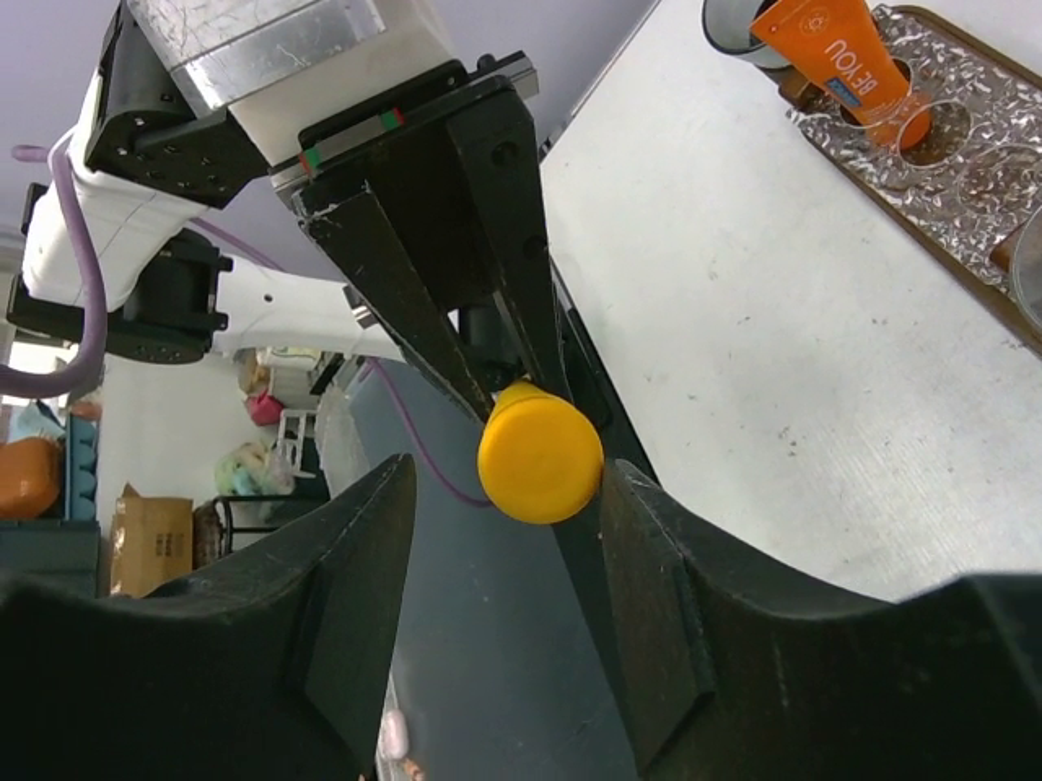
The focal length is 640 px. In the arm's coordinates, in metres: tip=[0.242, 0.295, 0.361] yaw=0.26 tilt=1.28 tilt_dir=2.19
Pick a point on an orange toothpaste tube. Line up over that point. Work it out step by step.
Orange toothpaste tube: pixel (826, 36)
Spot straight below the gripper: (505, 468)
Offset right in the image ≈ 0.012 m
Offset up in the image ≈ 0.233 m
Image right, in the arm's axes = (cos(yaw), sin(yaw)) = (cos(0.26), sin(0.26)) = (0.966, 0.257)
Image up, in the arm's axes = (-sin(yaw), cos(yaw)) = (-0.257, 0.966)
Move = offset right × image right + offset up × image up = 0.012 × (0.966, 0.257) + 0.233 × (-0.257, 0.966) = (-0.048, 0.228) m
Goal = tip + move = (0.242, 0.295) + (-0.048, 0.228) = (0.194, 0.523) m
Length of the move = √((-0.048)² + 0.228²) = 0.233 m
Lined up already (within 0.02 m)? 0.233 ≥ 0.02, so no
